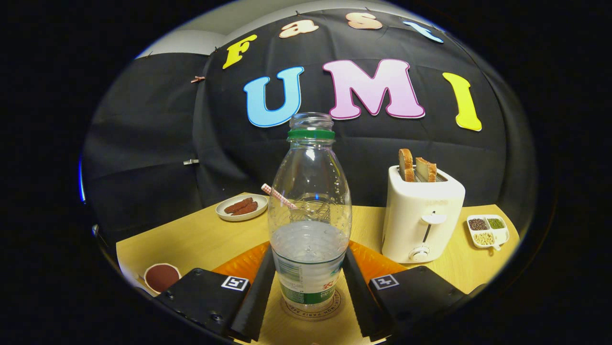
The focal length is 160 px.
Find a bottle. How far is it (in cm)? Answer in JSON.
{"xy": [309, 223], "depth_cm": 9.2}
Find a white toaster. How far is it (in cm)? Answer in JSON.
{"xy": [423, 202], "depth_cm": 15.5}
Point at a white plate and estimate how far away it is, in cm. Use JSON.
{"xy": [258, 198], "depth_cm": 57.9}
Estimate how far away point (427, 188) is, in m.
0.16
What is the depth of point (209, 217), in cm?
47.6
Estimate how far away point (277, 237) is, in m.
0.10
